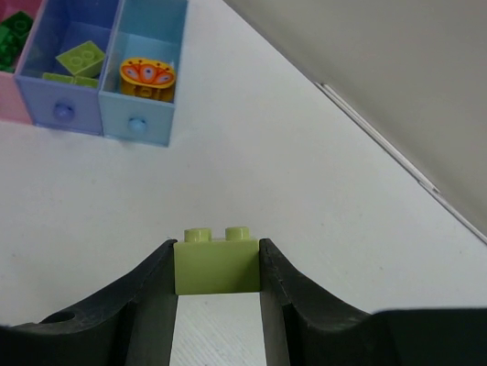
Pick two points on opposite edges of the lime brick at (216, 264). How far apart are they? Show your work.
Physical size ~ 2.0 cm
Edges: (216, 240), (217, 293)
Apparent size = sqrt((217 - 216)**2 + (293 - 240)**2) = 53 px
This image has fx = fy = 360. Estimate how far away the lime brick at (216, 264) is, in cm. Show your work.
Depth = focal length * physical size / apparent size = 360 * 2.0 / 53 = 13.6 cm
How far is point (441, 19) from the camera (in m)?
0.396
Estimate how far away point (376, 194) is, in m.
0.471
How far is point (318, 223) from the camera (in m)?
0.430
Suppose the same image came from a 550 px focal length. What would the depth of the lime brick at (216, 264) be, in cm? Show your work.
Depth = focal length * physical size / apparent size = 550 * 2.0 / 53 = 20.8 cm
